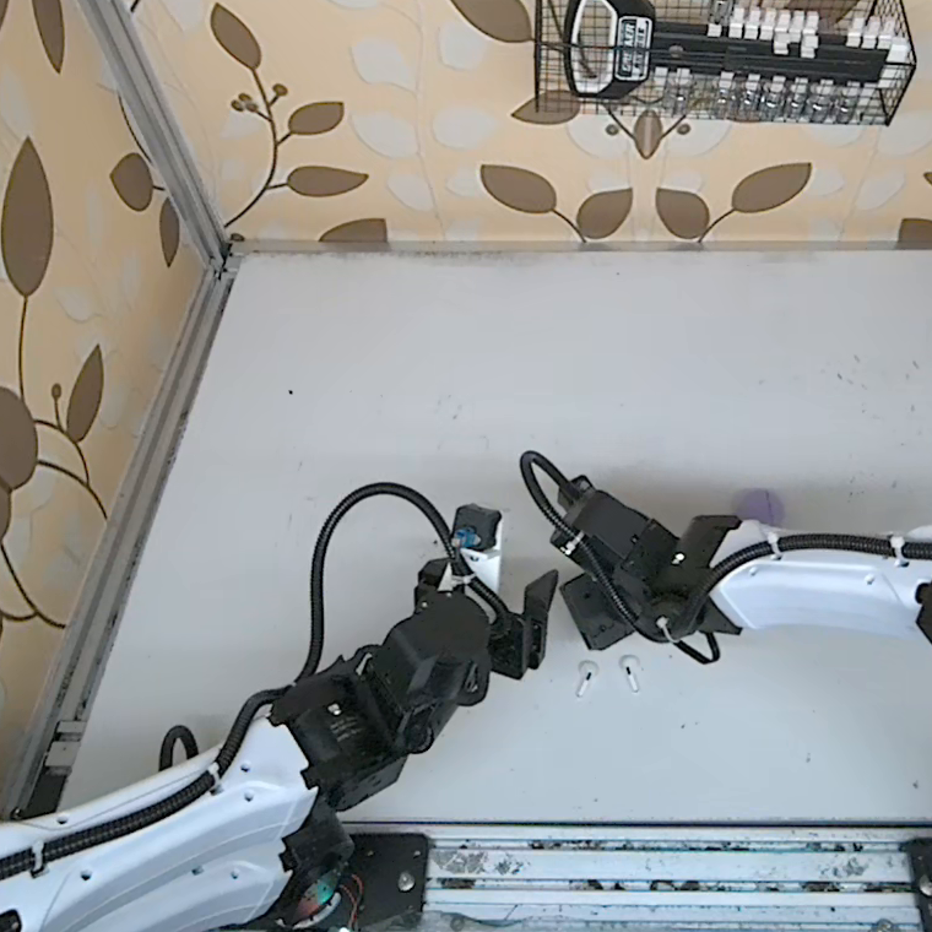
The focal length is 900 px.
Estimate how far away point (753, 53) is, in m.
0.84
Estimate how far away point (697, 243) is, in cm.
125.7
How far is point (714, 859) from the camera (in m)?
0.77
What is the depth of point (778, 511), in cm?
95.8
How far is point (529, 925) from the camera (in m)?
0.74
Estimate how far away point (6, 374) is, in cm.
84.9
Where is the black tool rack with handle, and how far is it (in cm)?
(614, 42), 84.7 cm
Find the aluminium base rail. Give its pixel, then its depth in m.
(487, 893), 0.763 m
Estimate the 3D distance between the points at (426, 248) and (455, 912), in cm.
78.3
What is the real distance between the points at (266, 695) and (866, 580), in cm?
40.5
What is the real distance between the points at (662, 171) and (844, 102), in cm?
31.9
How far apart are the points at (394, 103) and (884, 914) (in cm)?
95.8
